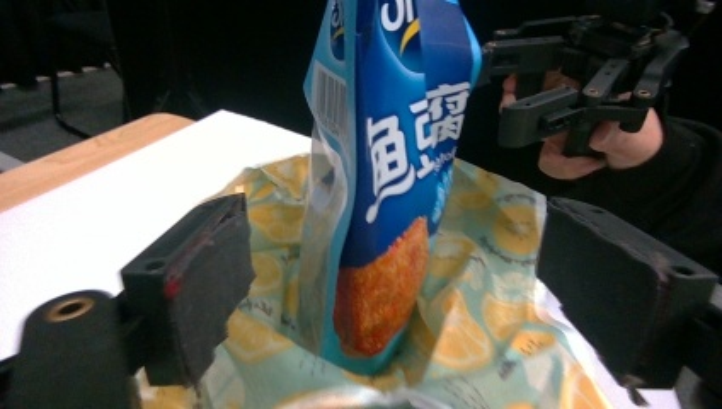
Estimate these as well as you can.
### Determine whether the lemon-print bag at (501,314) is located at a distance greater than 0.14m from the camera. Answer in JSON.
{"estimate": true}

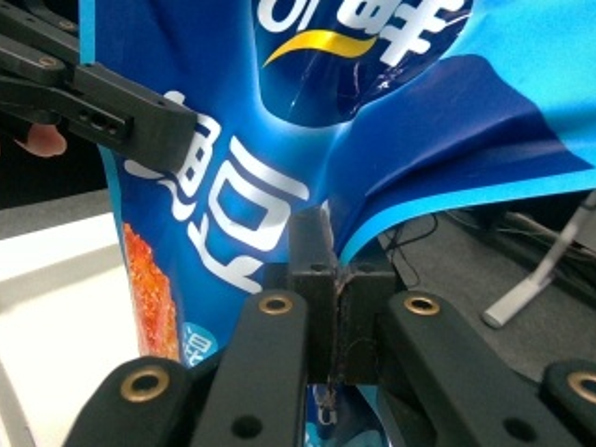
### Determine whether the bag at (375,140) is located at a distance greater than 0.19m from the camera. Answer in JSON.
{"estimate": false}

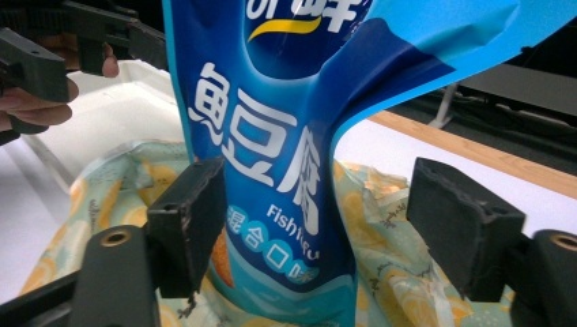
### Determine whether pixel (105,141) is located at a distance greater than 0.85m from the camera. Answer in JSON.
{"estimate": false}

